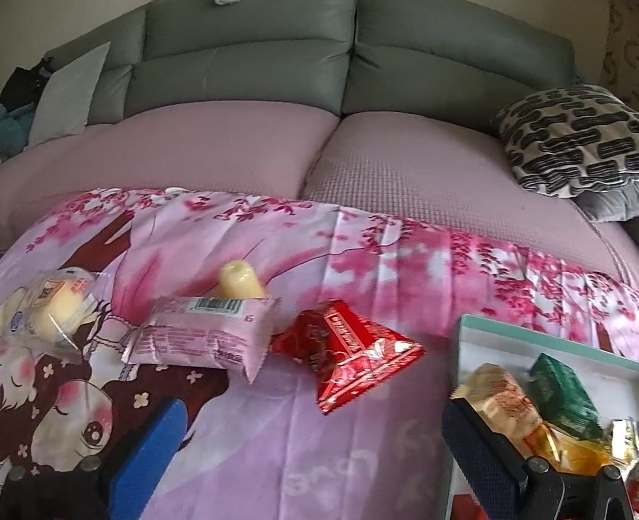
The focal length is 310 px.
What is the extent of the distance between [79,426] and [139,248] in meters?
0.182

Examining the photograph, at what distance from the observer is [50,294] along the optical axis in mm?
176

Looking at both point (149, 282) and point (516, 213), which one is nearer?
point (149, 282)

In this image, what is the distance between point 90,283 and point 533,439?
354mm

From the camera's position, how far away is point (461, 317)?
202 millimetres

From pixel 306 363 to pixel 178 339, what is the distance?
0.084m

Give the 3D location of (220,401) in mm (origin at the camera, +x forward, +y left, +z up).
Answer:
(177, 64, -90)

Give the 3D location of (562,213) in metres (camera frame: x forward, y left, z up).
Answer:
(0.403, -0.413, 0.100)

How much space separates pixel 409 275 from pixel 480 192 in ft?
0.813

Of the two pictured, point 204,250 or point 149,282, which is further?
point 204,250

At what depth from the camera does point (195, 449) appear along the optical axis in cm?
15.1

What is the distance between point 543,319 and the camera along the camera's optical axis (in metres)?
0.240

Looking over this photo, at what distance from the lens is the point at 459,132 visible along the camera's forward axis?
2.112 ft

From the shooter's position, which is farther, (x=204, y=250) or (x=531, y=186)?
(x=531, y=186)

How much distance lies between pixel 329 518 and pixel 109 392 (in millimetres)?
174

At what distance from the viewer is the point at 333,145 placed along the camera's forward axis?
569 millimetres

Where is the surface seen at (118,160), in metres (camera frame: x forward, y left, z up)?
(0.506, 0.402, 0.219)

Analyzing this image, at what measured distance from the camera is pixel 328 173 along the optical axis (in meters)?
0.458

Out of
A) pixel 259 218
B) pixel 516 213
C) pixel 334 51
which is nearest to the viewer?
pixel 259 218

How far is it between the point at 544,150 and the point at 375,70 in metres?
0.531

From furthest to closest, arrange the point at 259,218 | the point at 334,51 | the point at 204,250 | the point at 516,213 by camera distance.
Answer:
the point at 334,51, the point at 516,213, the point at 259,218, the point at 204,250

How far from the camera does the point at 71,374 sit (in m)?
0.174

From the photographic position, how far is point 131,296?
23.2 cm
